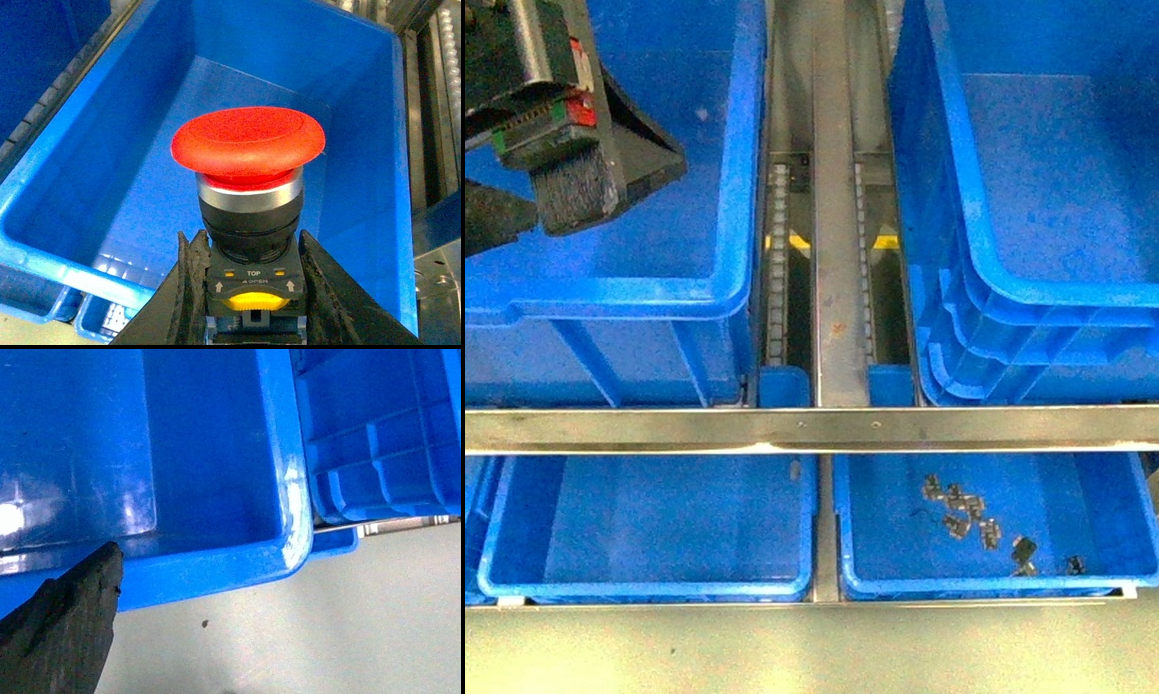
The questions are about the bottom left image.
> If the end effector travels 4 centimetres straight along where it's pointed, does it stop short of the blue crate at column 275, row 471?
Yes
